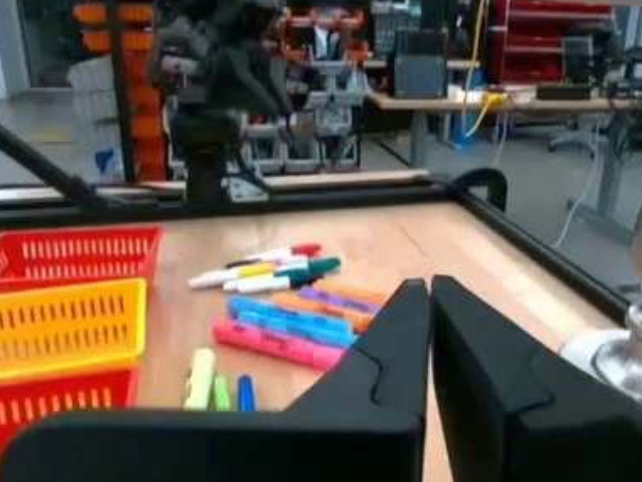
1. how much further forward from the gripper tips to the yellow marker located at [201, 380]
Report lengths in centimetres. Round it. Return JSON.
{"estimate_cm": 22}
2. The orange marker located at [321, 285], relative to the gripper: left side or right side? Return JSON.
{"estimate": "left"}
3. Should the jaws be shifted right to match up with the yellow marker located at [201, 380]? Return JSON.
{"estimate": false}
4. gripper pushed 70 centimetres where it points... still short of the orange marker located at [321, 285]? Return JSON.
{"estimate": false}
